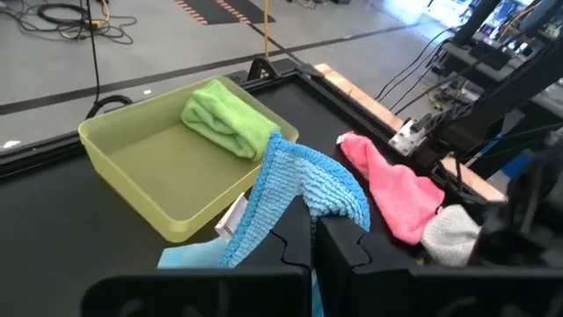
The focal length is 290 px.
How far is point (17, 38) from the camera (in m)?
1.75
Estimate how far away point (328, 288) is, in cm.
7.8
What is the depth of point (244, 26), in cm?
293.2
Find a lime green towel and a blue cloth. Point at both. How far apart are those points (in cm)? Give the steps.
Lime green towel: at (217, 114), depth: about 45.7 cm
Blue cloth: at (300, 172), depth: about 10.6 cm
Gap in the image plane: about 13.7 cm
Depth gap = 45.7 - 10.6 = 35.1 cm
Distance = sqrt(gap in the image plane^2 + depth gap^2) = sqrt(13.7^2 + 35.1^2) = 37.7 cm
